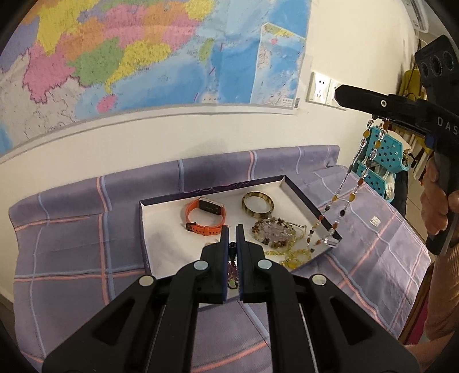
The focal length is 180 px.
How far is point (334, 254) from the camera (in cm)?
25.9
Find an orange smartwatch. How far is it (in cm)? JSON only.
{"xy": [203, 203], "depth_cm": 29.4}
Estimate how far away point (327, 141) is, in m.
0.55
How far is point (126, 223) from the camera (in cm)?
25.5
